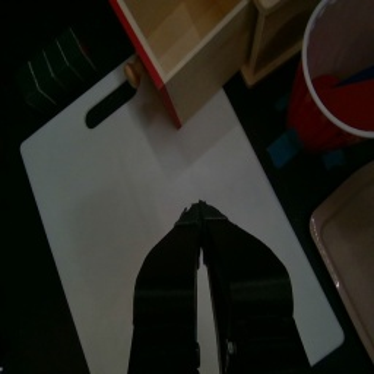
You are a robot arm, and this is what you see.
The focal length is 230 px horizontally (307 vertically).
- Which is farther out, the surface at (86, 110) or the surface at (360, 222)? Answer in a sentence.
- Between the surface at (86, 110) and the surface at (360, 222), the one lying at greater depth is the surface at (86, 110).
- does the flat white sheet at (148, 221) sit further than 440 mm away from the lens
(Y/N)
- N.
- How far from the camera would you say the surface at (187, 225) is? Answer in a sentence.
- From the viewpoint of this photo, the surface at (187, 225) is 108 mm away.
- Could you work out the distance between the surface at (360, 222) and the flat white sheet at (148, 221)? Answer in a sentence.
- The direct distance between the surface at (360, 222) and the flat white sheet at (148, 221) works out to 246 mm.
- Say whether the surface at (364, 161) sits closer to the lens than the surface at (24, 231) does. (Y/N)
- Y.
